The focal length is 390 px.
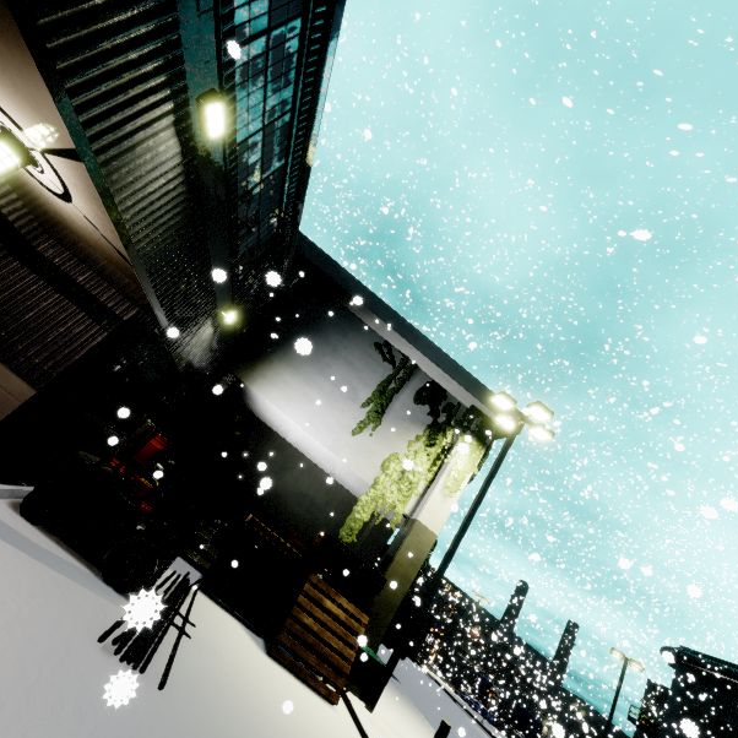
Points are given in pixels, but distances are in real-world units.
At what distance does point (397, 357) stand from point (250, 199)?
9608 millimetres

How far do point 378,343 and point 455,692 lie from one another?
4430 centimetres

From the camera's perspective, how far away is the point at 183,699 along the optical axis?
4929 mm

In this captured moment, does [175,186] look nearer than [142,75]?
No

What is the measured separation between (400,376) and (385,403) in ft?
4.29

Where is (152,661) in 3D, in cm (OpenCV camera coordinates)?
(-282, 383, 521)

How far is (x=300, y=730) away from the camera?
21.7 feet

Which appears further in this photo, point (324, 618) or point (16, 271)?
point (324, 618)

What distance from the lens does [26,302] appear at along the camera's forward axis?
625cm

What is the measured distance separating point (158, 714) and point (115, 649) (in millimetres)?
878

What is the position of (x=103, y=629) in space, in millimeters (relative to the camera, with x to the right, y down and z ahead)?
(-3350, 3295, 5038)

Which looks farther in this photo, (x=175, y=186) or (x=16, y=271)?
(x=16, y=271)

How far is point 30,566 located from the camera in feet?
16.8

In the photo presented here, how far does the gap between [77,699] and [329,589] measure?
7.32m

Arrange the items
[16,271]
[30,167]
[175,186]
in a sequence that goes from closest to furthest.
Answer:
[30,167], [175,186], [16,271]

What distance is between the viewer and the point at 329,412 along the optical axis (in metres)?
14.5

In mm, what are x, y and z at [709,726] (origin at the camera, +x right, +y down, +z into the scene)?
(26666, 27974, 30937)

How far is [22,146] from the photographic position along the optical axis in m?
3.98

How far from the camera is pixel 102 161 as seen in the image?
412 cm

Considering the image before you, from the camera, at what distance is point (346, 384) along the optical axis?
1505 cm

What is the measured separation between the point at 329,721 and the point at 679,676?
43.3 metres

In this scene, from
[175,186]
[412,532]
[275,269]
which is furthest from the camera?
[412,532]

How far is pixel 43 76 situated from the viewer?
268 centimetres
